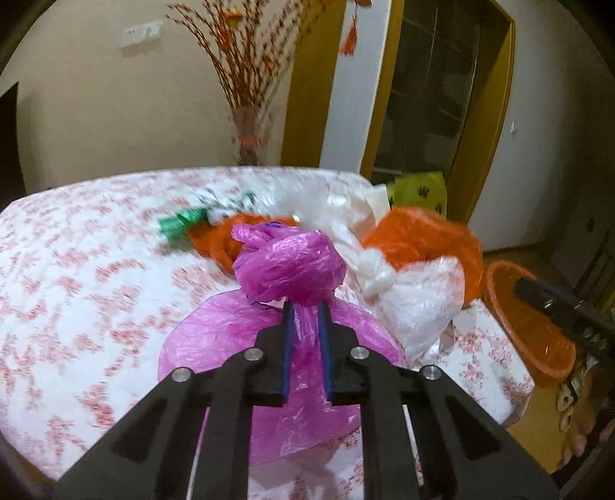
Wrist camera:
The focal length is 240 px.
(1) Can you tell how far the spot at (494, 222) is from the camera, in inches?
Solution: The camera sees the spot at (494, 222) at a depth of 62.8 inches.
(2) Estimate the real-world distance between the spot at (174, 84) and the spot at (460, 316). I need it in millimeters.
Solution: A straight line from the spot at (174, 84) to the spot at (460, 316) would be 1009 millimeters long.
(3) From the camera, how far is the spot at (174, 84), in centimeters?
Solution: Seen from the camera, the spot at (174, 84) lies at a depth of 59.1 centimeters.
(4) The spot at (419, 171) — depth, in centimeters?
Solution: Along the camera's viewing axis, the spot at (419, 171) is 143.4 centimeters out.
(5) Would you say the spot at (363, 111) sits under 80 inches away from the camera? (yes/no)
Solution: Yes.
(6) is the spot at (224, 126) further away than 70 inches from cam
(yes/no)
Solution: No.
